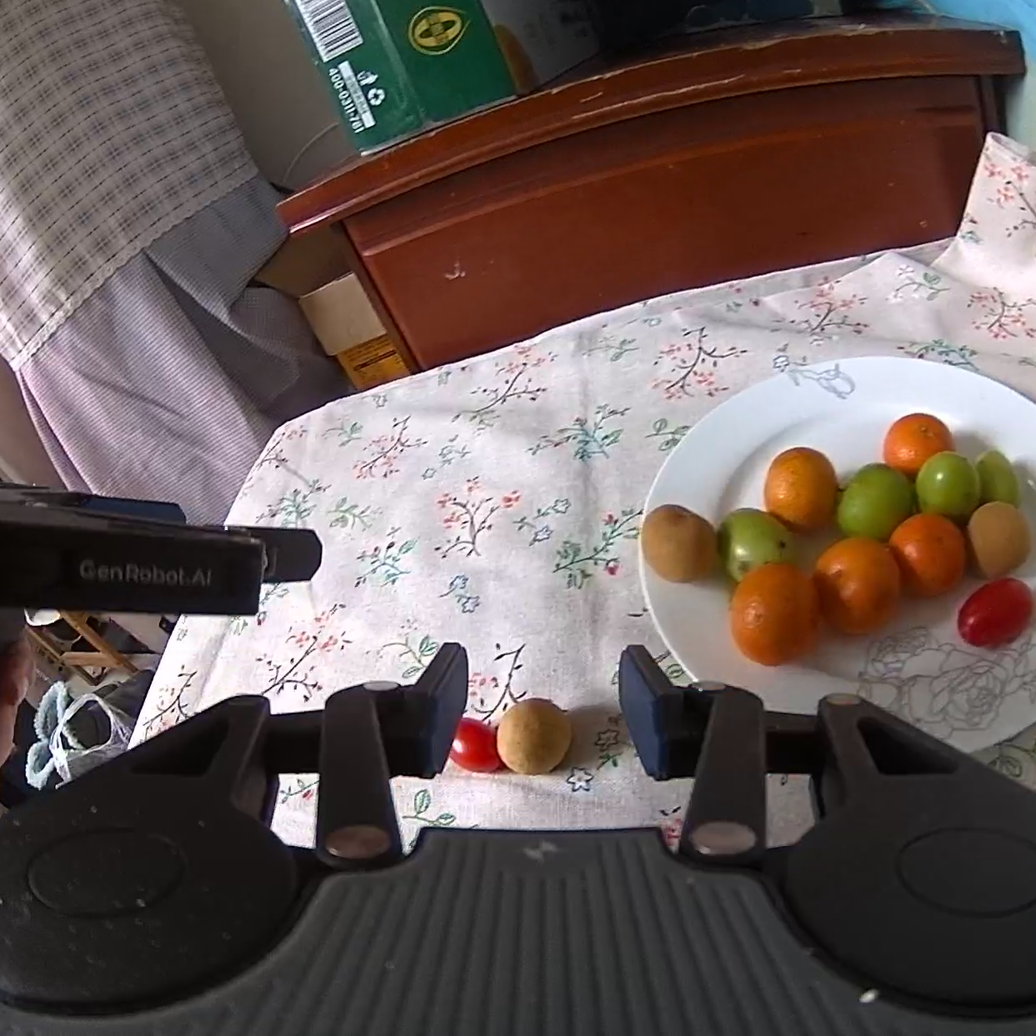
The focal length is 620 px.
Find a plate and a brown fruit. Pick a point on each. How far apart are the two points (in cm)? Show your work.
Plate: at (975, 699), depth: about 15.6 cm
Brown fruit: at (679, 548), depth: about 21.9 cm
Gap in the image plane: about 10.1 cm
Depth gap = 21.9 - 15.6 = 6.3 cm
Distance = sqrt(gap in the image plane^2 + depth gap^2) = sqrt(10.1^2 + 6.3^2) = 11.9 cm
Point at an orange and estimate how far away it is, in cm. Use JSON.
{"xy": [777, 608], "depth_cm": 18.4}
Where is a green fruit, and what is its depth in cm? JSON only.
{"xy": [753, 541], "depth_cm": 21.4}
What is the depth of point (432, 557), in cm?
31.1
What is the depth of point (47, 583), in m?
0.104
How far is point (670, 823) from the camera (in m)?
0.181
